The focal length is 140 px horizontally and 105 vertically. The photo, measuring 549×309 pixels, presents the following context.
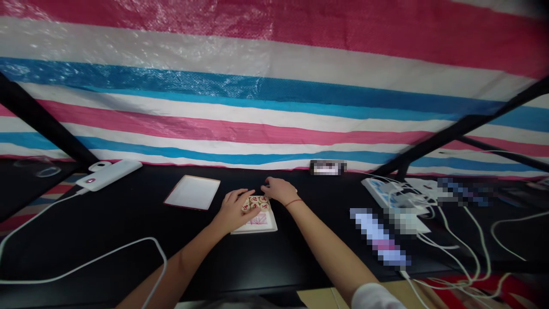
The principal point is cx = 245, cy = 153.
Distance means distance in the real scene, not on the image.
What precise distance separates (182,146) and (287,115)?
11.69 inches

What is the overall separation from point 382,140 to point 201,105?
1.975ft

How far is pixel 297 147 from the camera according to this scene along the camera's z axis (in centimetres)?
43.0

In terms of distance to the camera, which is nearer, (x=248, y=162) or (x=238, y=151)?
(x=238, y=151)

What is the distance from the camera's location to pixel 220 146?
0.38m

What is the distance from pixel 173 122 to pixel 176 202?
28.3cm

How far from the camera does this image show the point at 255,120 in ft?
1.10

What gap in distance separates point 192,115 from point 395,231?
0.73m

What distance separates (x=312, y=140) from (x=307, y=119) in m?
0.12

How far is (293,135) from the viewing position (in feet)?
1.27

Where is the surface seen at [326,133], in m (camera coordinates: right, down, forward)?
(0.243, -0.078, 0.403)

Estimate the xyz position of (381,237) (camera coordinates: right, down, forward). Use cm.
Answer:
(42.4, 34.4, 42.0)

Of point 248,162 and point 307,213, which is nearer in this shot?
point 307,213

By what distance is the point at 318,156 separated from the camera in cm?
53.3

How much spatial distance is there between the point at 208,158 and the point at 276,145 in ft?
0.72

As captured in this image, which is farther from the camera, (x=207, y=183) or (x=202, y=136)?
(x=207, y=183)

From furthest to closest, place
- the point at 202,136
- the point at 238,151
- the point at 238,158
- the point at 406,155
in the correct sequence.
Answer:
1. the point at 406,155
2. the point at 238,158
3. the point at 238,151
4. the point at 202,136

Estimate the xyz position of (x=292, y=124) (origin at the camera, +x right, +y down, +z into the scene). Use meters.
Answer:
(0.122, -0.097, 0.345)

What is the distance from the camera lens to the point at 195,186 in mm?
419

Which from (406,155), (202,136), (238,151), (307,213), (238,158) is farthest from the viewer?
(406,155)

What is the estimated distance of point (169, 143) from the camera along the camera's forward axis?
375 millimetres

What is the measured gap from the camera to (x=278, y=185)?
35.6 cm

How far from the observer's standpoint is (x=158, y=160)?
0.47m
